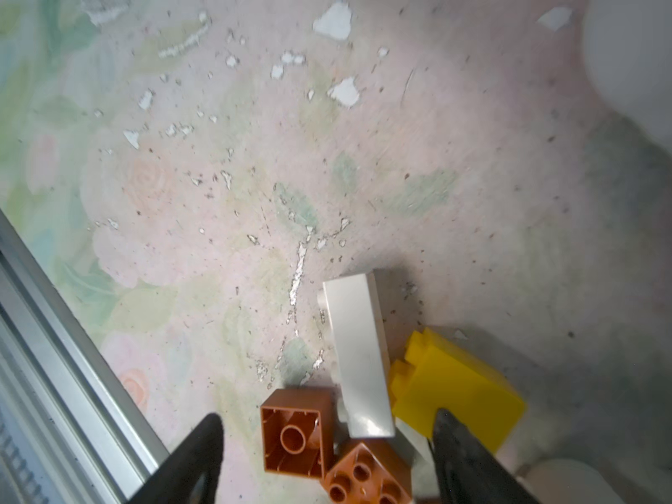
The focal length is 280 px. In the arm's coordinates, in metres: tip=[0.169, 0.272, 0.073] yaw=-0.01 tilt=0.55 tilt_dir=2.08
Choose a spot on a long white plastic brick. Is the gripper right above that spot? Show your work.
Long white plastic brick: at (362, 357)
Spot straight below the gripper: (338, 389)
Error right in the picture ≈ 0.011 m
Error up in the picture ≈ 0.014 m
Picture right, in the arm's axes = (cos(yaw), sin(yaw)) = (cos(-0.01), sin(-0.01)) = (1.000, -0.010)
Picture up, in the arm's axes = (-sin(yaw), cos(yaw)) = (0.010, 1.000)
Move = error right * picture right + error up * picture up = 0.011 * (1.000, -0.010) + 0.014 * (0.010, 1.000) = (0.011, 0.014) m
Target = tip + move = (0.169, 0.272) + (0.011, 0.014) = (0.180, 0.286) m
Length of the move = sqrt(0.011^2 + 0.014^2) = 0.018 m
Lined up (within 0.02 m)? 0.018 < 0.02, so yes
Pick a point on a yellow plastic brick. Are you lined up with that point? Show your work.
Yellow plastic brick: at (463, 392)
Spot straight below the gripper: (338, 389)
Error right in the picture ≈ 0.049 m
Error up in the picture ≈ 0.004 m
Picture right, in the arm's axes = (cos(yaw), sin(yaw)) = (cos(-0.01), sin(-0.01)) = (1.000, -0.010)
Picture up, in the arm's axes = (-sin(yaw), cos(yaw)) = (0.010, 1.000)
Move = error right * picture right + error up * picture up = 0.049 * (1.000, -0.010) + 0.004 * (0.010, 1.000) = (0.049, 0.004) m
Target = tip + move = (0.169, 0.272) + (0.049, 0.004) = (0.218, 0.276) m
Length of the move = sqrt(0.049^2 + 0.004^2) = 0.049 m
Lined up (within 0.02 m)? 0.049 >= 0.02, so no
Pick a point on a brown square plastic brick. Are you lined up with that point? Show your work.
Brown square plastic brick: at (296, 437)
Spot straight below the gripper: (338, 389)
Error right in the picture ≈ -0.025 m
Error up in the picture ≈ -0.031 m
Picture right, in the arm's axes = (cos(yaw), sin(yaw)) = (cos(-0.01), sin(-0.01)) = (1.000, -0.010)
Picture up, in the arm's axes = (-sin(yaw), cos(yaw)) = (0.010, 1.000)
Move = error right * picture right + error up * picture up = -0.025 * (1.000, -0.010) + (-0.031) * (0.010, 1.000) = (-0.025, -0.031) m
Target = tip + move = (0.169, 0.272) + (-0.025, -0.031) = (0.144, 0.241) m
Length of the move = sqrt((-0.025)^2 + (-0.031)^2) = 0.040 m
Lined up (within 0.02 m)? 0.040 >= 0.02, so no
